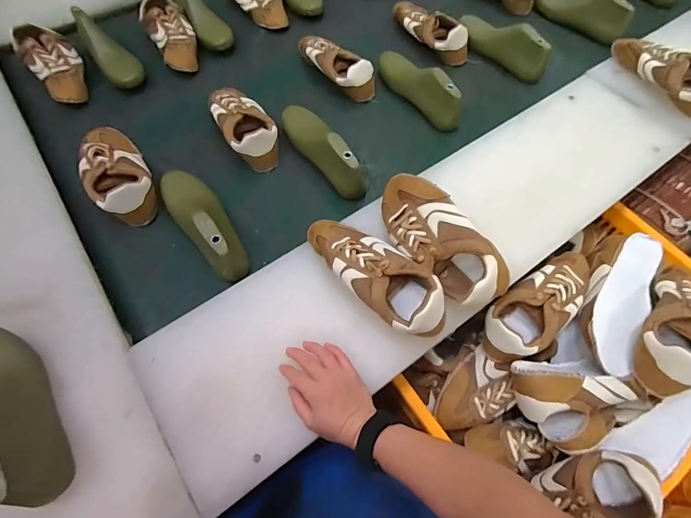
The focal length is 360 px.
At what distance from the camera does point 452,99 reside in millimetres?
702

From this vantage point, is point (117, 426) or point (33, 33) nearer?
point (117, 426)

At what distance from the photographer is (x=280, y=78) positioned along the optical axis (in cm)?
80.0

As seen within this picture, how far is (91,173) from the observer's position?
60.2cm

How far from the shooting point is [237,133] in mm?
667

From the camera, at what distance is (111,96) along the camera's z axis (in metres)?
0.76

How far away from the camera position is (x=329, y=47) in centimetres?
78.4

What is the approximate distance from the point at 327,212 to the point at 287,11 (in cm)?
60.6

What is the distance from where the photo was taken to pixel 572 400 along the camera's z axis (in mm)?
492

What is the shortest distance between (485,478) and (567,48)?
1050mm

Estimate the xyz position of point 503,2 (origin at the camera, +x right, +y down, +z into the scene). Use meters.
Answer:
(0.406, -0.659, 0.921)

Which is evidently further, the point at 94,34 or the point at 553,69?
the point at 553,69

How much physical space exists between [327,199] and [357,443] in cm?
41.8

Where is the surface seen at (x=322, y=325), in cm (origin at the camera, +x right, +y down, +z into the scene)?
(-3.4, 9.6, 52.2)

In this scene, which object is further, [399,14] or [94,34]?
[399,14]

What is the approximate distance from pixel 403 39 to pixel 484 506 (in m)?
0.93

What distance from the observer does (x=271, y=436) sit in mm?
443

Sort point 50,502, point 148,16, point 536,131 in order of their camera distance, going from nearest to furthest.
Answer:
point 50,502 < point 536,131 < point 148,16

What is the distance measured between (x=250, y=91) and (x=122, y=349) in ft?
1.82

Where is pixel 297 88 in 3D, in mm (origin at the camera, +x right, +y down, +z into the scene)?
(-106, -374, 789)

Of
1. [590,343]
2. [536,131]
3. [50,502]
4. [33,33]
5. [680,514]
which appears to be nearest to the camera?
[50,502]

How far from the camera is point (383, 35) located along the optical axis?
88.2 cm

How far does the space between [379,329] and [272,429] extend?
0.20m
